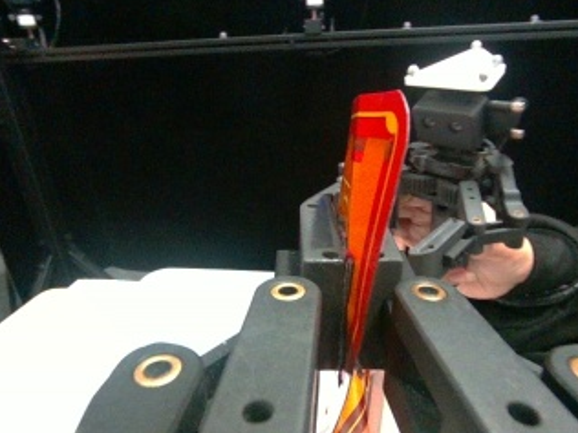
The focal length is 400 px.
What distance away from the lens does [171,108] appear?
1.221m

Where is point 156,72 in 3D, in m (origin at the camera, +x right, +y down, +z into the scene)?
(-0.394, -0.430, 1.187)

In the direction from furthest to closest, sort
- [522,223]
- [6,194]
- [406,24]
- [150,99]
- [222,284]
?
1. [6,194]
2. [150,99]
3. [406,24]
4. [222,284]
5. [522,223]

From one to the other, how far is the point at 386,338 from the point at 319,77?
1104 mm

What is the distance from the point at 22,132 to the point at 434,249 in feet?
4.800

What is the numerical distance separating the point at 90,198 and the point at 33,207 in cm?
19.3

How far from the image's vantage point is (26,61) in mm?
1237

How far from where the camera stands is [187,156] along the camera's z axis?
127.3cm

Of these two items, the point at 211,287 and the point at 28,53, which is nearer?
the point at 211,287

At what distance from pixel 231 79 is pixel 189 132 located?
216 millimetres

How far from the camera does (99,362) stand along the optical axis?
1.559 feet

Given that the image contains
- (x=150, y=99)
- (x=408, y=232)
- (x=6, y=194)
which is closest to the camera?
(x=408, y=232)

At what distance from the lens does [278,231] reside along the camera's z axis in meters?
1.303

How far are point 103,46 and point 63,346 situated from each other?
0.972m

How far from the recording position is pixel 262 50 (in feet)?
3.556

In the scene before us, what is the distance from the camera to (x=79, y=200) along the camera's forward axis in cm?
140.6

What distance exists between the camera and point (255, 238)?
52.51 inches

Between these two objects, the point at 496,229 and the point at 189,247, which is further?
the point at 189,247

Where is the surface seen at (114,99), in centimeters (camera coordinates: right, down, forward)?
(-54.4, -36.5, 124.4)

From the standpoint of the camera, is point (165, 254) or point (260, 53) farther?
point (165, 254)

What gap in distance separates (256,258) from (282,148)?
39.4 cm

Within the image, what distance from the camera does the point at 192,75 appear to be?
1.168 m

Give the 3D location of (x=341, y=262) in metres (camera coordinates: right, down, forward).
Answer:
(0.011, 0.010, 0.083)
